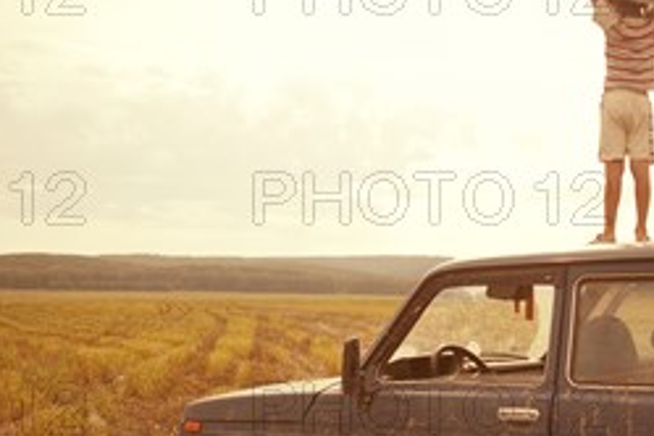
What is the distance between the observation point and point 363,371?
4949 mm

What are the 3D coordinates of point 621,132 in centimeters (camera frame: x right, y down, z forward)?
(209, -62, 696)

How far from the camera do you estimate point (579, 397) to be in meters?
4.16

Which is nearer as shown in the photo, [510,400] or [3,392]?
[510,400]

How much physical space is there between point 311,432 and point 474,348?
0.94m

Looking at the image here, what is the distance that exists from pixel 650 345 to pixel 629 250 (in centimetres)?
42

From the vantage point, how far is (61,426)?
477 inches

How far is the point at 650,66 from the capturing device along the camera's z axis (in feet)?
22.7

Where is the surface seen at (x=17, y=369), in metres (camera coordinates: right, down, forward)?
(-5.58, 2.81, 19.68)

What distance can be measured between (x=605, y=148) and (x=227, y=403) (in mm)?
3239

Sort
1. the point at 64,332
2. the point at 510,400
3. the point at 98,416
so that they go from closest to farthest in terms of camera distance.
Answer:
1. the point at 510,400
2. the point at 98,416
3. the point at 64,332

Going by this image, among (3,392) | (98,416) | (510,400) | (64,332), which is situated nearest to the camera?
(510,400)

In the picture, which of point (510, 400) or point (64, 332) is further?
point (64, 332)

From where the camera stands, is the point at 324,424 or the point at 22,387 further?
the point at 22,387

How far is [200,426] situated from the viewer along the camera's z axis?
19.0 feet

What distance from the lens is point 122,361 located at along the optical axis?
21.4 metres

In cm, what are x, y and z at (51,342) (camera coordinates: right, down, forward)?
(-700, 328, 2765)

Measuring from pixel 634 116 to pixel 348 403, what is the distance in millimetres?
3259

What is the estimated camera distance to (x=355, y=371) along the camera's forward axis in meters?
4.92

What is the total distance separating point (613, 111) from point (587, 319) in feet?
10.0

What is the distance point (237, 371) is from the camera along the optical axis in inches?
736

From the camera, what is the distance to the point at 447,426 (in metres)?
4.59

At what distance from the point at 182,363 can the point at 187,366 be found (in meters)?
0.26
